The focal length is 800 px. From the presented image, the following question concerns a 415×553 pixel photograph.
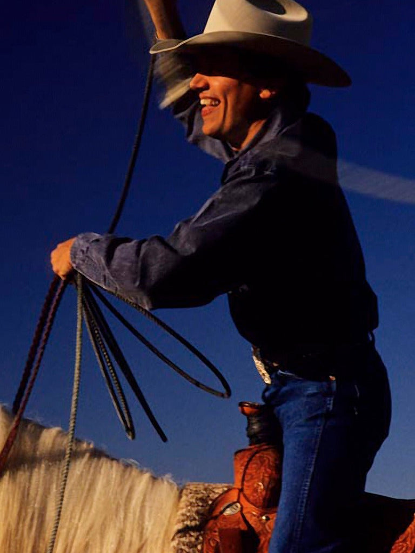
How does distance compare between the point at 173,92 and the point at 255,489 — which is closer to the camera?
the point at 255,489

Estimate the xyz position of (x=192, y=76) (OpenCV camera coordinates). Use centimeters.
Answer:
(-6, -80, 321)

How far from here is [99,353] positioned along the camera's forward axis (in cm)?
266

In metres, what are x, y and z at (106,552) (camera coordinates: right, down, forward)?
(-0.36, 0.98, 2.84)

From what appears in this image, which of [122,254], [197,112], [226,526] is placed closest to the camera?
[122,254]

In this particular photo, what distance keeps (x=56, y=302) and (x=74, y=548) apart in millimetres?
904

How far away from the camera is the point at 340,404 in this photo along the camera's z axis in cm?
237

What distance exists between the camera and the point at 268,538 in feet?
8.46

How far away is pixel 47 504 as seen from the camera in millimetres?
2842

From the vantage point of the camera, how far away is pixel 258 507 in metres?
2.64

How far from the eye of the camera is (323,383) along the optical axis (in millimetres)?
2402

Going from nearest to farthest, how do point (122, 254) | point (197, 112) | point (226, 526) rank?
point (122, 254) < point (226, 526) < point (197, 112)

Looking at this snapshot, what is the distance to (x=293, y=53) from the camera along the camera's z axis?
2.56 meters

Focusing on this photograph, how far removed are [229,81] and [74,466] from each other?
1.49 metres

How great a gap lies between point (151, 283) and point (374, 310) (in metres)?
0.78

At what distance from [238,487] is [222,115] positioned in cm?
127

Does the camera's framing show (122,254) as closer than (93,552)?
Yes

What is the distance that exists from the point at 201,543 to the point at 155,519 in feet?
0.81

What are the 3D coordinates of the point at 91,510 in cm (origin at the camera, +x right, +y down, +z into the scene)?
(-42, 85, 289)

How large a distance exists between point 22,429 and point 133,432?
444 mm

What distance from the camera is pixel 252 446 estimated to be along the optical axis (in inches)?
106

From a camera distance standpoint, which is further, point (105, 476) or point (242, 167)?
point (105, 476)

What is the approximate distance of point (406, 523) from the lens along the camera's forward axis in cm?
263
